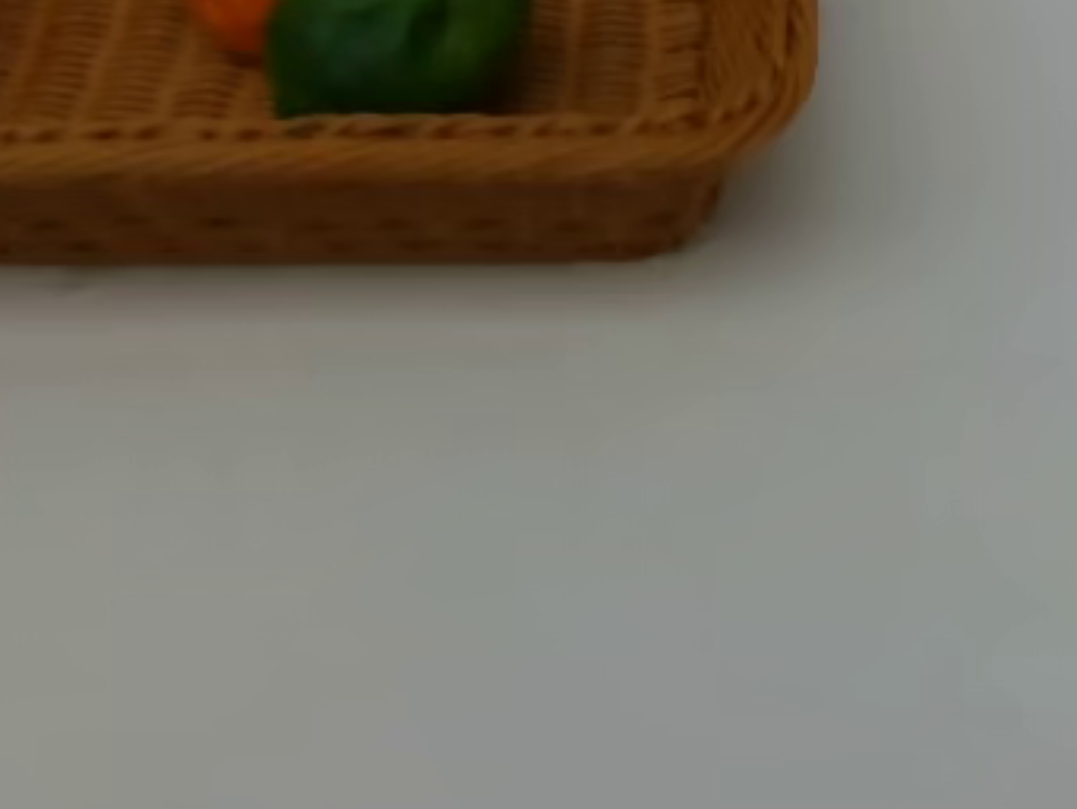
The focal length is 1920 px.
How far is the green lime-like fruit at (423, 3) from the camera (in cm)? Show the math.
Actual size ~ 7.1 cm
Endpoints: (275, 6), (530, 1)
Apparent size = sqrt((530 - 275)**2 + (6 - 1)**2) = 255 px
Depth = focal length * actual size / apparent size = 1920 * 7.1 / 255 = 53.5 cm
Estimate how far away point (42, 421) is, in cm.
51.7
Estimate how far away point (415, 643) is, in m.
0.462
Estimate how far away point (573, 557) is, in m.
0.479
